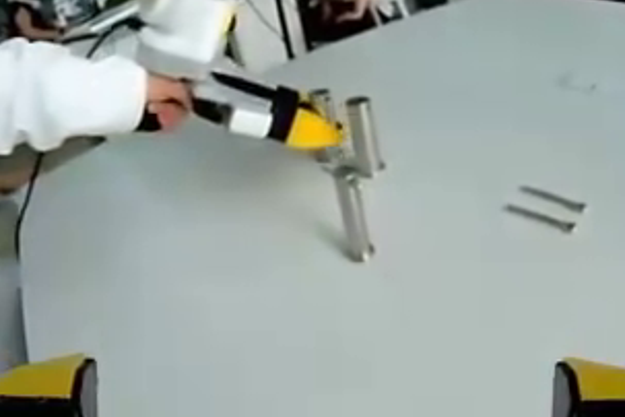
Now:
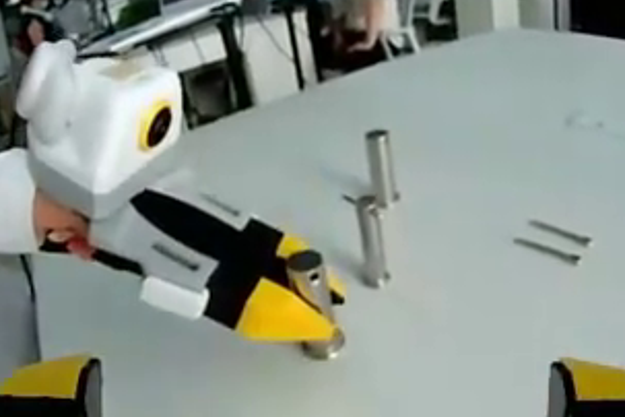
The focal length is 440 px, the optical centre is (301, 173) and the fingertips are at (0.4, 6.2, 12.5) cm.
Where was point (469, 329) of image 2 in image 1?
[458, 302]
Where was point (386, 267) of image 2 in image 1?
[370, 240]
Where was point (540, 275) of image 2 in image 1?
[532, 243]
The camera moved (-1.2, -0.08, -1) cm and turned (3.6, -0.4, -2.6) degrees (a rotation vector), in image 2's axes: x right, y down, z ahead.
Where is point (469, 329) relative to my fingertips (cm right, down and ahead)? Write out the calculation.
Match in image 1: (458, 302)
Lens distortion: too large to triangulate
Estimated depth ≈ 22.8 cm
Right of the camera ≈ 9.6 cm
Down from the camera ≈ 8.9 cm
Offset = (right, down, depth) - fingertips = (9.6, 8.9, 22.8) - (0.4, 6.2, 12.5) = (9.2, 2.7, 10.3) cm
Would the fingertips close on that exact spot? no
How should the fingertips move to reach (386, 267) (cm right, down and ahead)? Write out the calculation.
Match in image 1: (370, 240)
Lens distortion: too large to triangulate
Estimated depth ≈ 27.7 cm
Right of the camera ≈ 5.5 cm
Down from the camera ≈ 6.1 cm
Offset = (right, down, depth) - fingertips = (5.5, 6.1, 27.7) - (0.4, 6.2, 12.5) = (5.1, -0.1, 15.2) cm
Would the fingertips close on that exact spot? no
